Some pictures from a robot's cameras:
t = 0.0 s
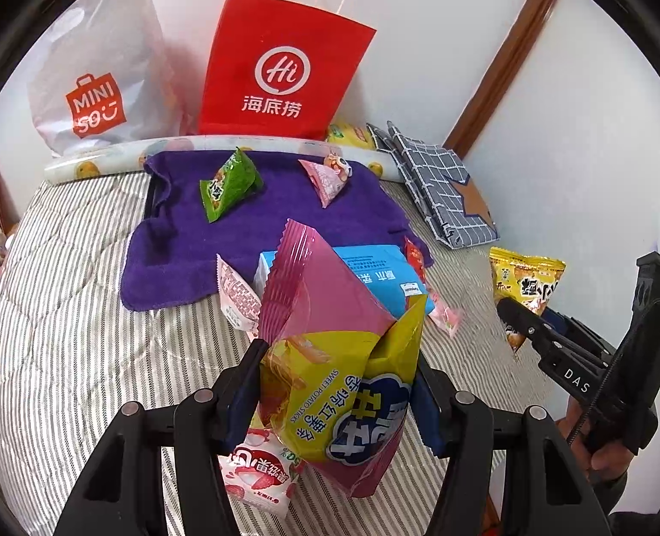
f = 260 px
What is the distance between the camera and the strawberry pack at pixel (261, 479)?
About 5.3 inches

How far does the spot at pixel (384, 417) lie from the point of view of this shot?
About 3.2 inches

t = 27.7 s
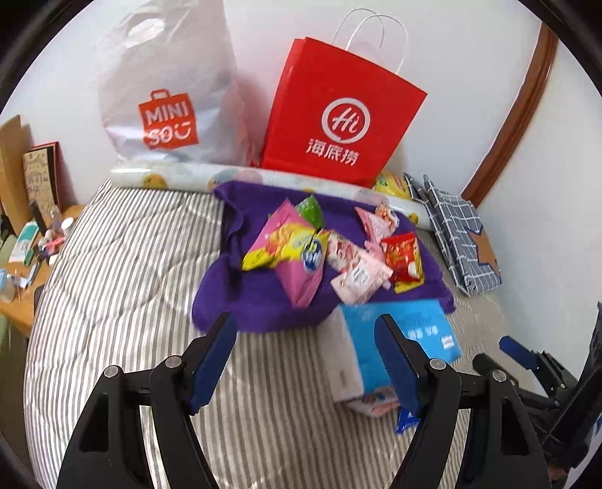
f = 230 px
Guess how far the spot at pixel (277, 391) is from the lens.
About 7.4 inches

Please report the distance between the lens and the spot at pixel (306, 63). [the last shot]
About 9.9 inches

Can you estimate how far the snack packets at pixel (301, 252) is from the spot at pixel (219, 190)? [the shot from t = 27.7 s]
About 6.1 inches

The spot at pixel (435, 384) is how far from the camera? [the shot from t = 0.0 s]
About 3.1 inches

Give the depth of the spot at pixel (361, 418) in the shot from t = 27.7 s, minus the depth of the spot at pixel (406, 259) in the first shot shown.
-3.6 inches

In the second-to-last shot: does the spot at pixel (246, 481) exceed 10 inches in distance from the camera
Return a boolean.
False

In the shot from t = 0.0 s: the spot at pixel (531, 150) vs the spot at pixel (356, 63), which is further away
The spot at pixel (531, 150)

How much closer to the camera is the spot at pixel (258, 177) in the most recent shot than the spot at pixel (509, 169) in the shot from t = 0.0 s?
9.1 inches

